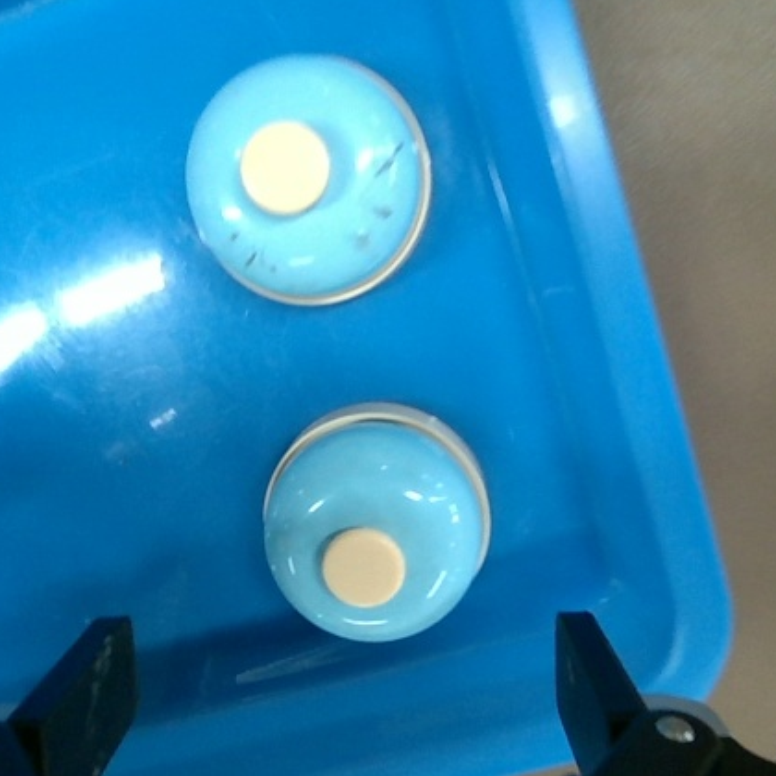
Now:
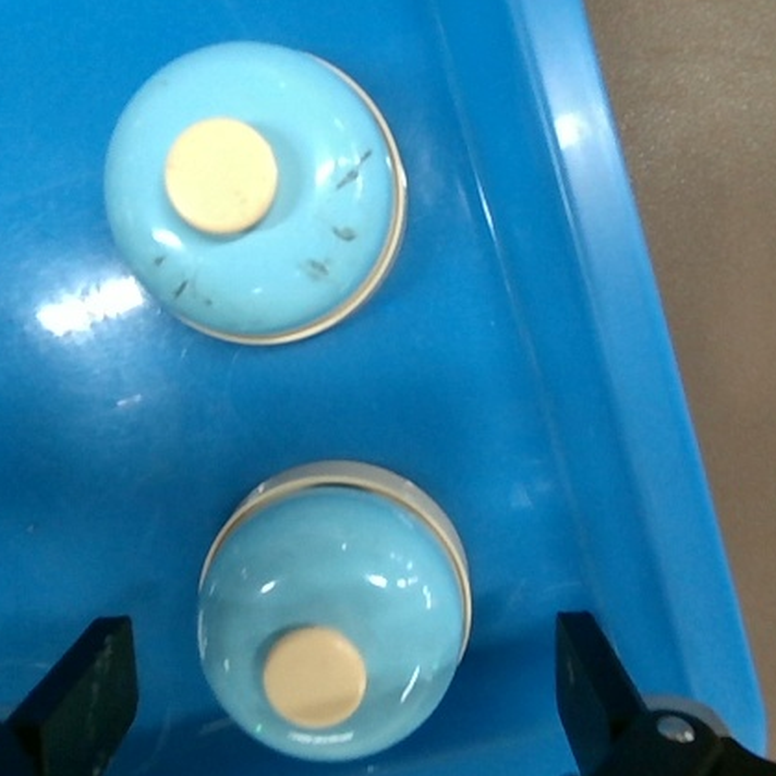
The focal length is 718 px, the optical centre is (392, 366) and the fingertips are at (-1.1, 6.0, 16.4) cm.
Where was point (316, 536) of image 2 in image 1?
[361, 460]
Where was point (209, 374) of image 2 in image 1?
[269, 329]
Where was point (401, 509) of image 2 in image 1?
[431, 440]
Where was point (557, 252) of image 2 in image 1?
[557, 227]
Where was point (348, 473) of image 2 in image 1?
[385, 411]
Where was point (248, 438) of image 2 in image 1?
[301, 384]
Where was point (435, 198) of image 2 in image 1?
[455, 179]
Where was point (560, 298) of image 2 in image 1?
[560, 264]
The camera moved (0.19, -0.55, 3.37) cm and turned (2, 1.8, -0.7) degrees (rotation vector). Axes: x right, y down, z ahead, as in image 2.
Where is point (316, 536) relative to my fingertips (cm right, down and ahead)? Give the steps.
Same point in image 1: (361, 460)
Lens distortion: small
Without the rotation = (361, 460) rotated by (-2, -1.8, 0.7) degrees = (337, 485)
Parallax in y = 485 − 536 = -51 px
Pixels from centre = 485 − 366 = 119 px
Depth = (focal length × move down − pixels from centre × move ahead) / parallax = (718 × (-0.55) − 119 × 3.37) / (-51) = (-394.9 − 401.03) / (-51) = -795.93 / (-51) = 15.6 cm
Right of the camera = (x − centre x) × depth / focal length = (316 − 392) × 15.6 / 718 = -1.7 cm
Down from the camera = (y − centre y) × depth / focal length = (536 − 366) × 15.6 / 718 = 3.7 cm
Offset = (right, down, depth) − fingertips = (-1.7, 3.7, 15.6) − (-1.1, 6.0, 16.4) = (-0.6, -2.3, -0.8) cm
Between the fingers? no
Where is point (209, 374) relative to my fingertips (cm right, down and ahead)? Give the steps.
Same point in image 1: (269, 329)
Lens distortion: small
Without the rotation = (269, 329) rotated by (-2, -1.8, 0.7) degrees = (246, 352)
Parallax in x = 246 − 209 = 37 px
Pixels from centre = 246 − 392 = -146 px
Depth = (focal length × move right − pixels from centre × move ahead) / parallax = (718 × 0.19 − (-146) × 3.37) / 37 = (136.42 − (-492.02)) / 37 = 628.44 / 37 = 17.0 cm
Right of the camera = (x − centre x) × depth / focal length = (209 − 392) × 17.0 / 718 = -4.3 cm
Down from the camera = (y − centre y) × depth / focal length = (374 − 366) × 17.0 / 718 = 0.2 cm
Offset = (right, down, depth) − fingertips = (-4.3, 0.2, 17.0) − (-1.1, 6.0, 16.4) = (-3.2, -5.8, 0.6) cm
Between the fingers? no
